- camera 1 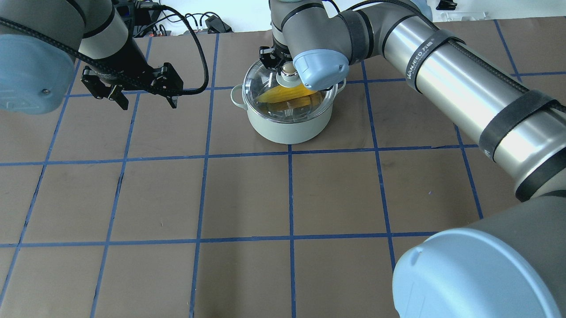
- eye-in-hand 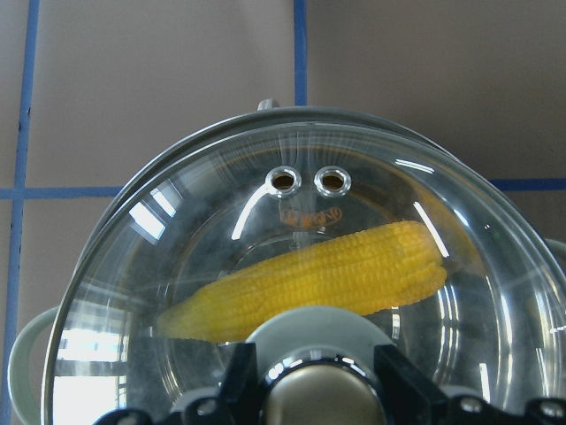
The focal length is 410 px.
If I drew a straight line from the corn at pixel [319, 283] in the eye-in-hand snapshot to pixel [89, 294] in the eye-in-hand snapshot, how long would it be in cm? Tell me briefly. ~12.2 cm
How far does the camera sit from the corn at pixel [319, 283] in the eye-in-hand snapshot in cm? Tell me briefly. It's 23.6 cm away.
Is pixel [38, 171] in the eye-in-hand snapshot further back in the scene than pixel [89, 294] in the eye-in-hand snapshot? Yes.
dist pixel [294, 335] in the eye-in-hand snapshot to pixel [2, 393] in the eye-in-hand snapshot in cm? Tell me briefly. Somewhere around 31.3 cm.
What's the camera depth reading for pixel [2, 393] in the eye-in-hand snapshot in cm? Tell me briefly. Around 33.0 cm.
